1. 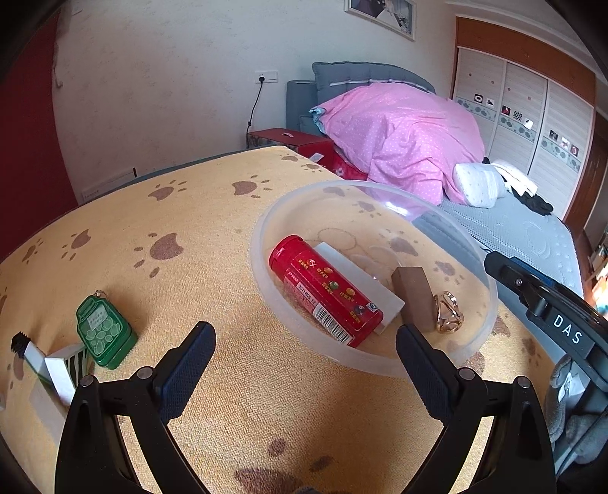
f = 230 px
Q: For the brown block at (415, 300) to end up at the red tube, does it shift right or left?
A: Left.
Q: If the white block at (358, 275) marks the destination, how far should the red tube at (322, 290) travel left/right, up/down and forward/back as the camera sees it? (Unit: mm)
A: Right 31mm, up 7mm and forward 32mm.
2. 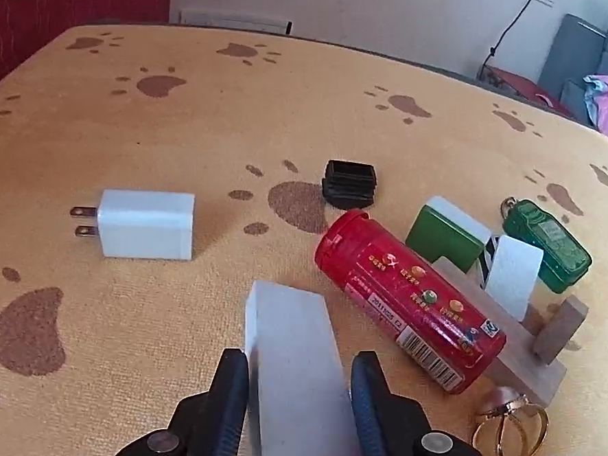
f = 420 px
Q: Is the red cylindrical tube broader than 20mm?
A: Yes.
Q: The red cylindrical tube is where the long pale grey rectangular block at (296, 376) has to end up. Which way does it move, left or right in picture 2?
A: Right.
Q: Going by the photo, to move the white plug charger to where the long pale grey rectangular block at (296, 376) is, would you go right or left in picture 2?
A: Right.
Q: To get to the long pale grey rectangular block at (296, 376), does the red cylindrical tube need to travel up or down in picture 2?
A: Down.
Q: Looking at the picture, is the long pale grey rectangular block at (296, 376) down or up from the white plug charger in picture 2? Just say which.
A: Down.
